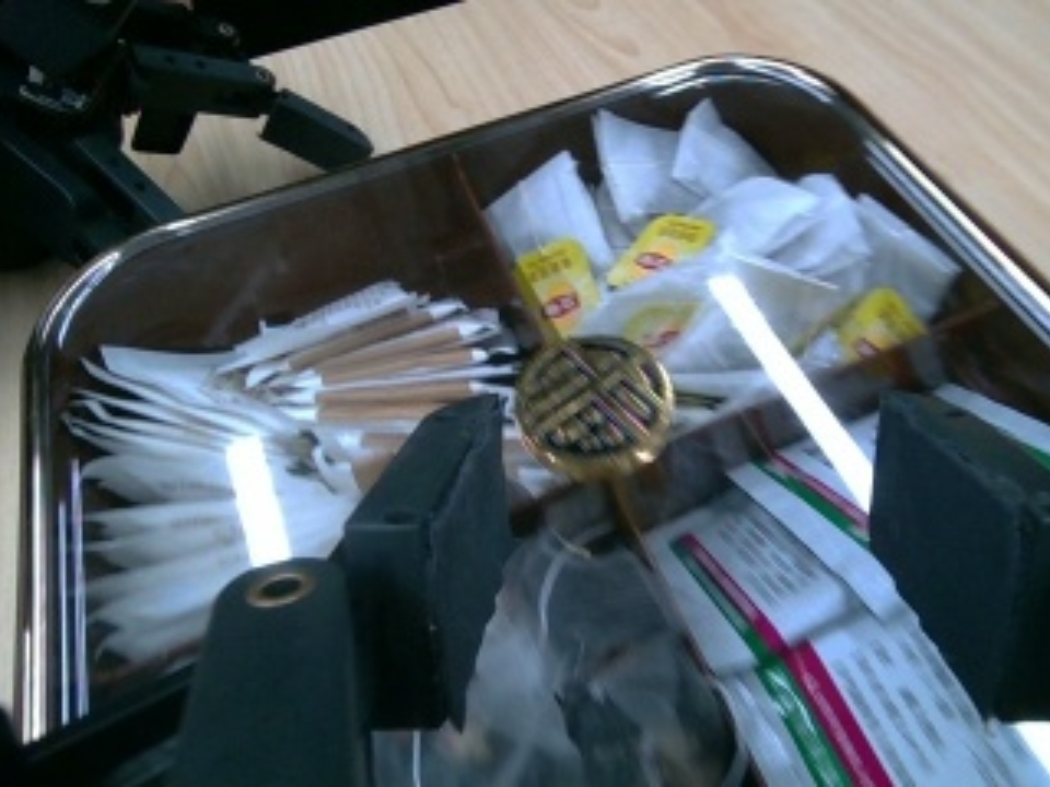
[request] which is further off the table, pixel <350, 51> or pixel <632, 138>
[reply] pixel <632, 138>
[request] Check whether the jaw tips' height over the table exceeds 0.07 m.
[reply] yes
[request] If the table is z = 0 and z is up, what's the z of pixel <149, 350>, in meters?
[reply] approximately 0.035 m
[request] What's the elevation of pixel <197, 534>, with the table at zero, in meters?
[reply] approximately 0.053 m
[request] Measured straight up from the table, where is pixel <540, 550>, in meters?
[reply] approximately 0.056 m
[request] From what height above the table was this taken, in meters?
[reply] approximately 0.210 m
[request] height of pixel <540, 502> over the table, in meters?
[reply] approximately 0.055 m
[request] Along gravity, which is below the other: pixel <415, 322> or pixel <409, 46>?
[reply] pixel <409, 46>
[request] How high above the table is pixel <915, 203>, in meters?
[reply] approximately 0.056 m
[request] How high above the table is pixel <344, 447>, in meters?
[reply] approximately 0.054 m
